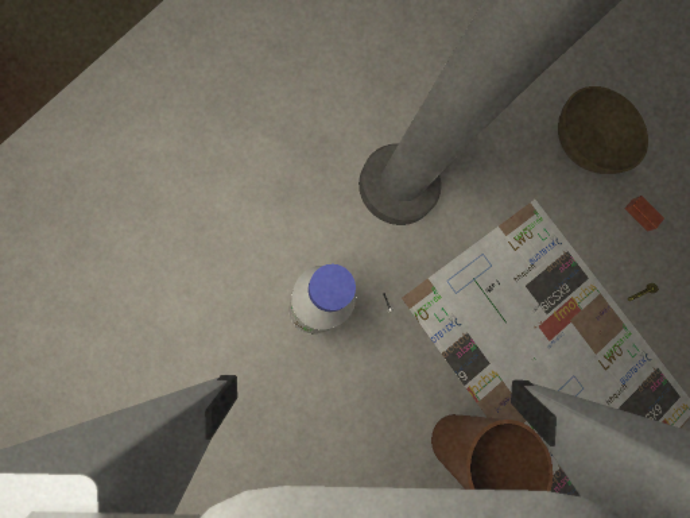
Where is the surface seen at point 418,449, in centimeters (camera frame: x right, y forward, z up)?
(7.2, 38.4, -18.7)

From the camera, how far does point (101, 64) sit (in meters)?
0.420

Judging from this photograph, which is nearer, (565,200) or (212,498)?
(212,498)

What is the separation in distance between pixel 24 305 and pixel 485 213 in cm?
47.4

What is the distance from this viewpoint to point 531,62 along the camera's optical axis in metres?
0.192

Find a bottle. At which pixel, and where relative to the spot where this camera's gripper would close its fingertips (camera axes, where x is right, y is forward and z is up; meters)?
[325,296], offset (-0.023, 0.108, 0.024)

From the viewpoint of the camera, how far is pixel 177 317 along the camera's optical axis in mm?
375

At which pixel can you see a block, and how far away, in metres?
[644, 213], 0.475 metres

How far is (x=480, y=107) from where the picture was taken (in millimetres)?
238

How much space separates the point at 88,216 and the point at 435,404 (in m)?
0.391

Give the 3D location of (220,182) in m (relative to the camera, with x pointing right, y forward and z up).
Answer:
(-0.131, 0.412, 0.080)

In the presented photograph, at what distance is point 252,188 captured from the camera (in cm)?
41.6

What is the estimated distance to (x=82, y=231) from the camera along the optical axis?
1.242 feet

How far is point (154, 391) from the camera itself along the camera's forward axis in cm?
35.8

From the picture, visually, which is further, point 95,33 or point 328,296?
point 95,33

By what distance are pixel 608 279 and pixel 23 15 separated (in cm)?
175.2

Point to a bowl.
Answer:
(603, 131)

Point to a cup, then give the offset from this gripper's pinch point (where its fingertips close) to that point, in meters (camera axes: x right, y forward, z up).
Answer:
(493, 453), offset (0.128, 0.222, -0.134)

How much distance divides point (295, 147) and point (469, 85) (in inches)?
9.66

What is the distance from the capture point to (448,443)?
0.341 metres

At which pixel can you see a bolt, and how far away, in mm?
(648,289), 459 mm

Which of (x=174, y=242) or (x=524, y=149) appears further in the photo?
(x=524, y=149)
